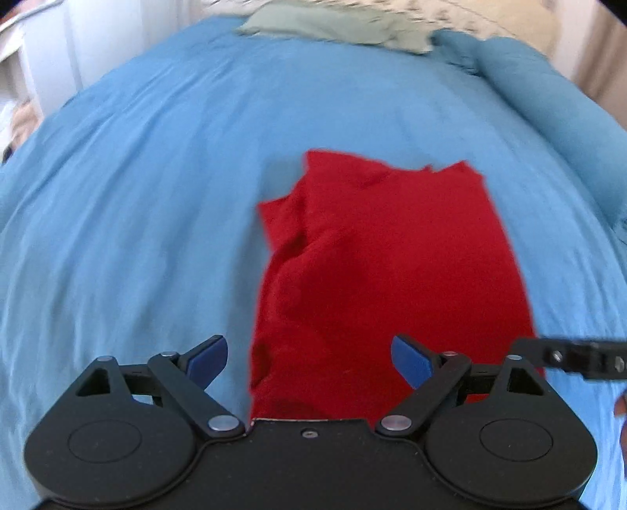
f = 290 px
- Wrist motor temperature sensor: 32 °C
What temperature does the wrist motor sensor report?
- The wrist motor sensor reports 32 °C.
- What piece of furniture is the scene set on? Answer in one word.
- Bed
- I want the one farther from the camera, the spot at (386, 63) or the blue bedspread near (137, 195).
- The spot at (386, 63)
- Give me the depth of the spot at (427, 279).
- 22.6 cm
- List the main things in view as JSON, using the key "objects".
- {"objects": ["red cloth", "blue bedspread", "pale green pillow", "black gripper"]}
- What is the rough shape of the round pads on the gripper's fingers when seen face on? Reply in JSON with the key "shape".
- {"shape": "circle"}
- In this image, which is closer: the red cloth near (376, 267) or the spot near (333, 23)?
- The red cloth
